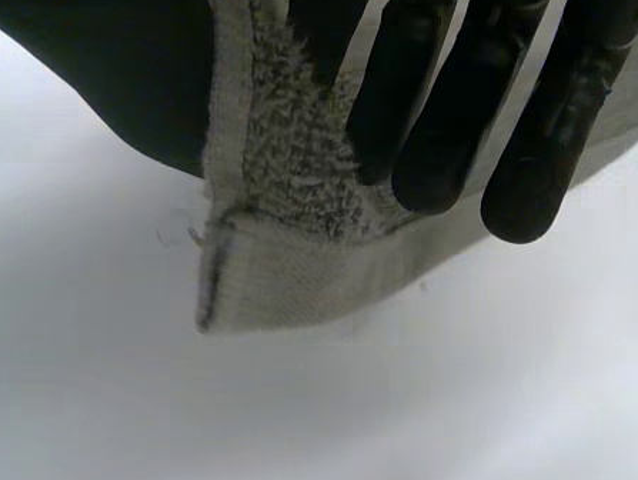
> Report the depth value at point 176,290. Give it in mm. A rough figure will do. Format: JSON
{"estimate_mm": 200}
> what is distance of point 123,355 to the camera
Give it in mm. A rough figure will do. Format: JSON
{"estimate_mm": 192}
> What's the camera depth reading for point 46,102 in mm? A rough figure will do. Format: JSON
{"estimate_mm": 200}
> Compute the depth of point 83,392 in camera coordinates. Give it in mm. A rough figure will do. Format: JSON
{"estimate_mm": 188}
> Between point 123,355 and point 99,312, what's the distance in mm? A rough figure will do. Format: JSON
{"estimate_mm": 17}
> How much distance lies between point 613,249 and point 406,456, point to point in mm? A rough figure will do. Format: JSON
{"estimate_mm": 135}
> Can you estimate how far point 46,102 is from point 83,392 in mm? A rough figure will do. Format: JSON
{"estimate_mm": 100}
